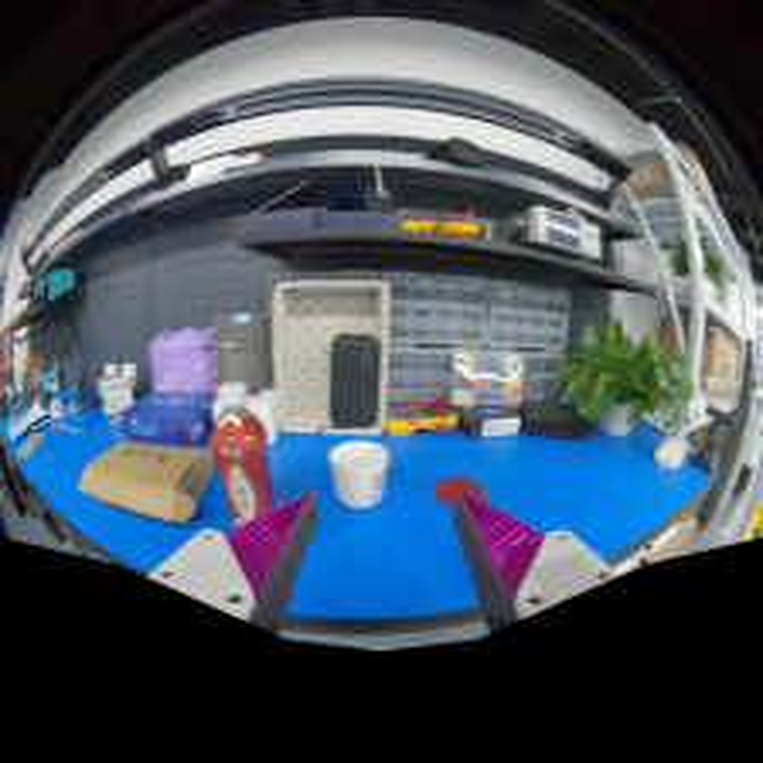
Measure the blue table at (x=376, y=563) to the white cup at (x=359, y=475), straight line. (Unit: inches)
5.1in
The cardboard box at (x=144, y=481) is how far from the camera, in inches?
12.5in
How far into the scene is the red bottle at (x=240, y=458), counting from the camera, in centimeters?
27.6cm
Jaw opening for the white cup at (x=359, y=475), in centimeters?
8.0cm
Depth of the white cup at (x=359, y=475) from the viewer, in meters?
0.406m
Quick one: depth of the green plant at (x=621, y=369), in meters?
0.574m
